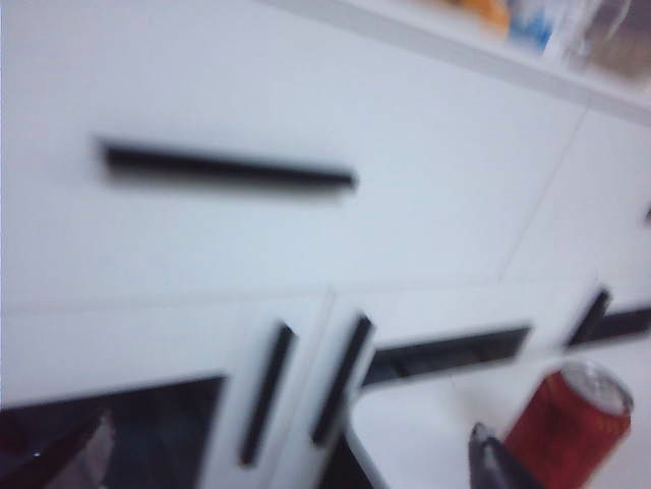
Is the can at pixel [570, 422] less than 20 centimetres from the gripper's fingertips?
no
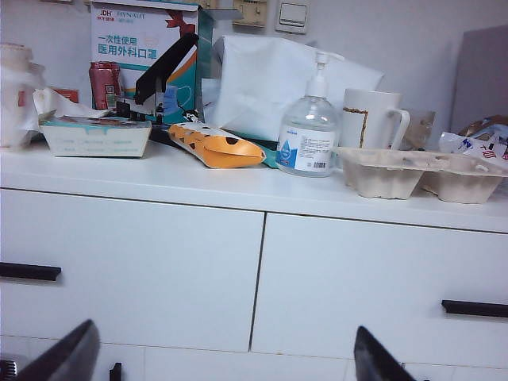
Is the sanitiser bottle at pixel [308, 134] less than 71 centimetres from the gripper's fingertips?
yes
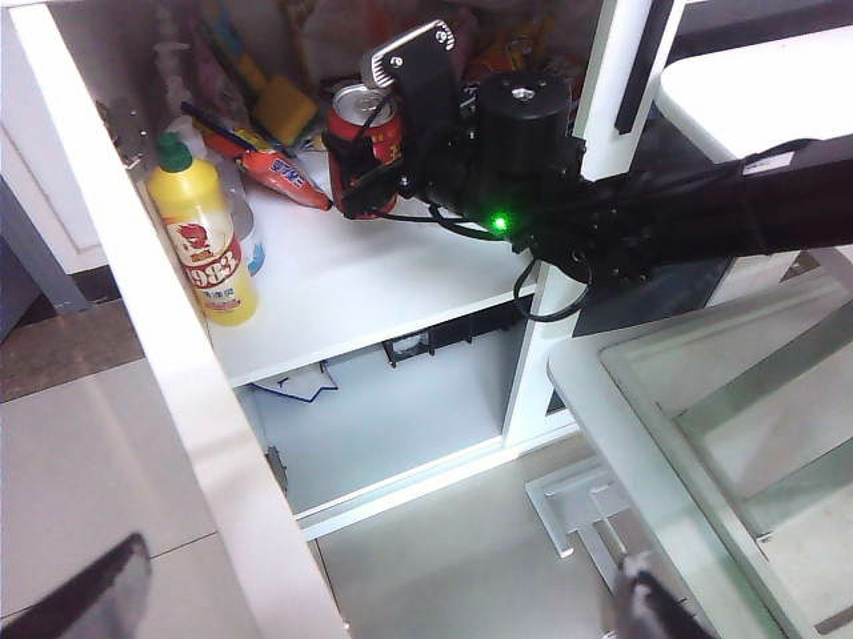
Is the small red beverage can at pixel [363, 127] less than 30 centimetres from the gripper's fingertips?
no
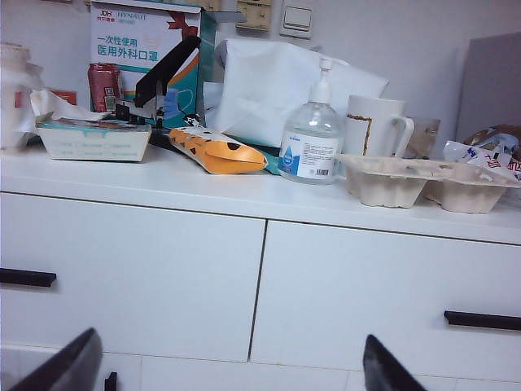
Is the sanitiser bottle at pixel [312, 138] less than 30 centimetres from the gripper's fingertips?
no
